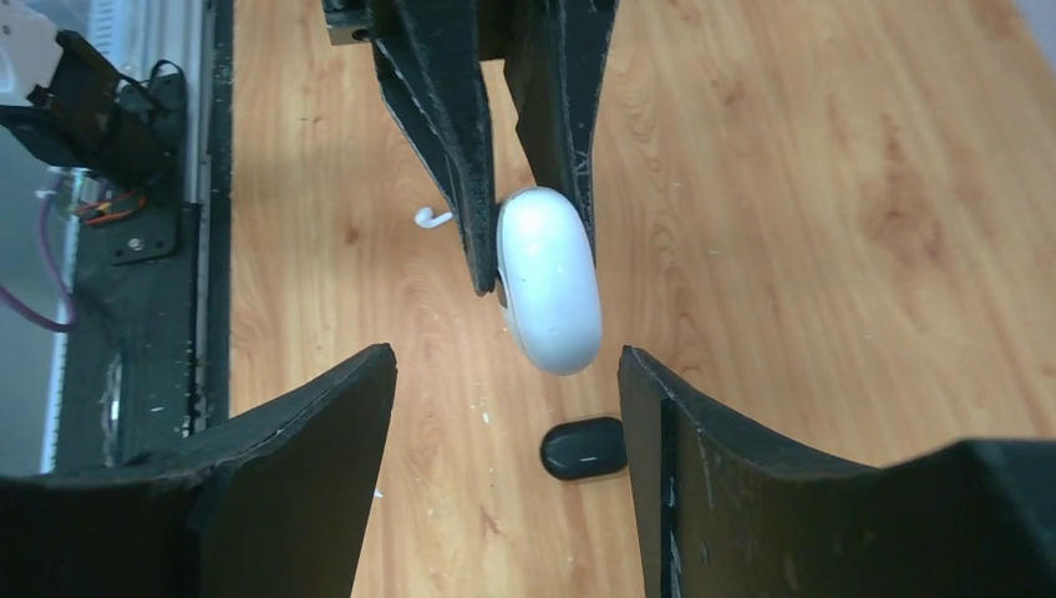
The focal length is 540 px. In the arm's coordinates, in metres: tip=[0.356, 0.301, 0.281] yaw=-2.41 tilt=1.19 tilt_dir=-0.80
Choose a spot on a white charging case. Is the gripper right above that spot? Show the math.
White charging case: pixel (548, 285)
Where the gripper would land: (549, 427)
Offset right in the image ~ 0.014 m
Offset up in the image ~ 0.014 m
Image right, in the arm's axes = (cos(yaw), sin(yaw)) = (cos(-2.41), sin(-2.41)) = (-0.744, -0.668)
Image up, in the arm's axes = (-sin(yaw), cos(yaw)) = (0.668, -0.744)
Move = offset right * image right + offset up * image up = 0.014 * (-0.744, -0.668) + 0.014 * (0.668, -0.744) = (-0.001, -0.020) m
Target = tip + move = (0.356, 0.301) + (-0.001, -0.020) = (0.355, 0.281) m
Distance to move = sqrt((-0.001)**2 + (-0.020)**2) = 0.02002 m
Lined up (within 0.02 m)? 0.02002 >= 0.02, so no
